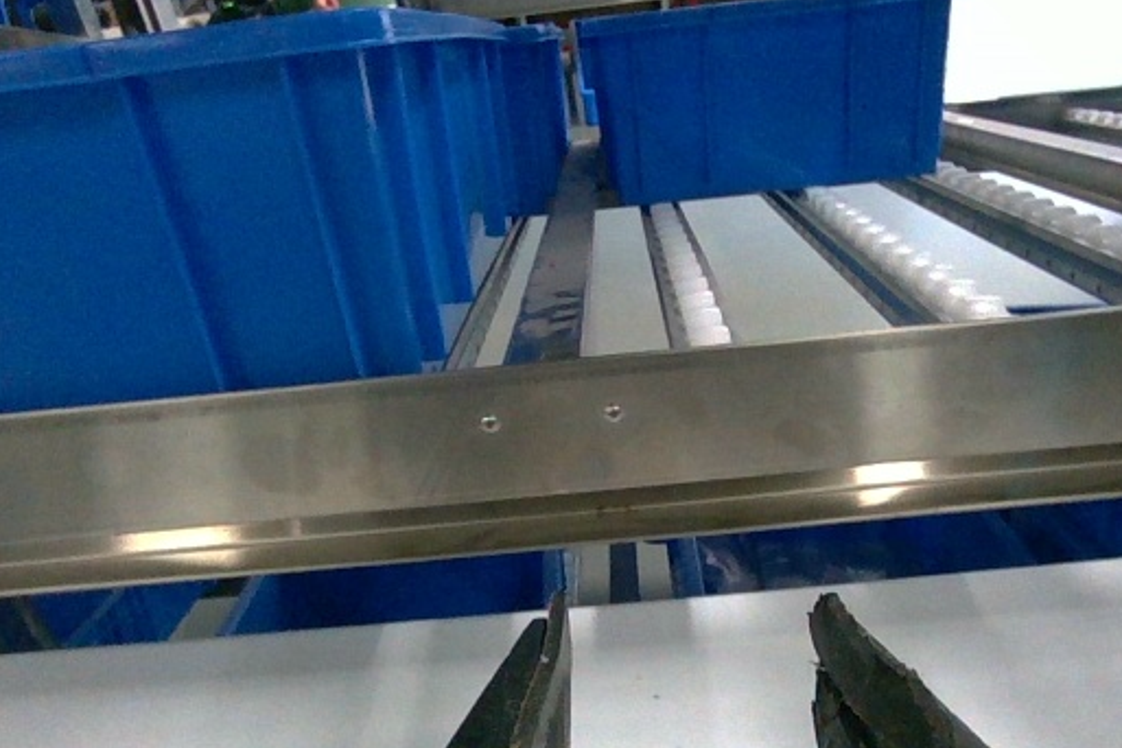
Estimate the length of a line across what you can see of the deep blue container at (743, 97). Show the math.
True size ~ 32.3 cm
Edges: (599, 112), (941, 78)
Apparent size = sqrt((941 - 599)**2 + (112 - 78)**2) = 344 px
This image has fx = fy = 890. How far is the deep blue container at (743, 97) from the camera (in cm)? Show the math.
Distance from the camera = focal length * true size / apparent size = 890 * 32.3 / 344 = 83.6 cm
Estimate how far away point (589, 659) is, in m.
0.49
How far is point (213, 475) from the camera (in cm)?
41.5
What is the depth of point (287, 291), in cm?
39.3
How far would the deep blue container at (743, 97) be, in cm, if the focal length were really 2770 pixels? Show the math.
Distance from the camera = focal length * true size / apparent size = 2770 * 32.3 / 344 = 260.1 cm
